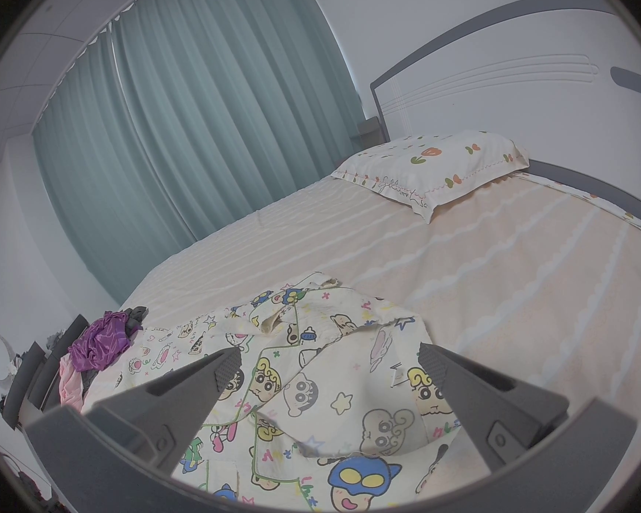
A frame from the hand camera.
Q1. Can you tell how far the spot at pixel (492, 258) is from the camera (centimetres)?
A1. Approximately 20.1 cm

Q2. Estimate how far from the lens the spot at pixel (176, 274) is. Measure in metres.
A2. Approximately 0.767 m

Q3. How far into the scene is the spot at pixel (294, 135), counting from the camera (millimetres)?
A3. Approximately 1242 mm

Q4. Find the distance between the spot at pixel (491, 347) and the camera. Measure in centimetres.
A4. Approximately 12.8 cm

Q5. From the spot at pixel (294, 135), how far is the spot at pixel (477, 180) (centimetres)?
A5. Approximately 127.3 cm

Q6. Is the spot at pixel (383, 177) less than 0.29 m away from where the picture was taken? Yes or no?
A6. No

